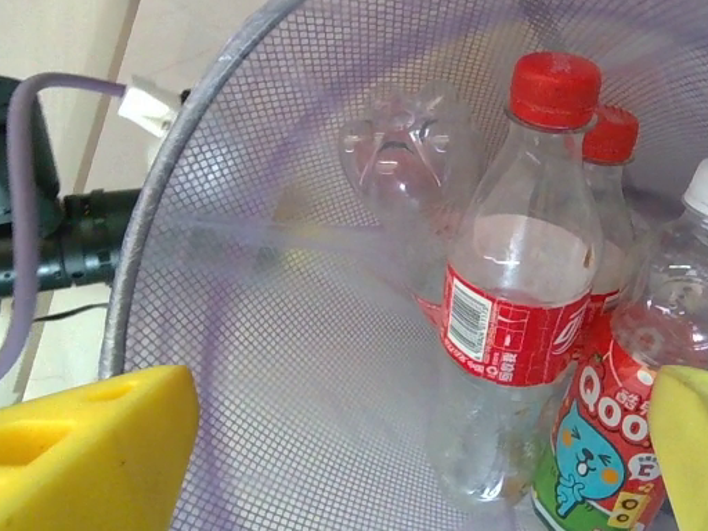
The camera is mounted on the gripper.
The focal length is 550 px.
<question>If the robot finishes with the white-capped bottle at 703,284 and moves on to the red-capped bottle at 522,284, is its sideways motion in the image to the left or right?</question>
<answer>left</answer>
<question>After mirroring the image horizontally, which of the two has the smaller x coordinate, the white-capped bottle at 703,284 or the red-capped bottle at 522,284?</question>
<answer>the white-capped bottle</answer>
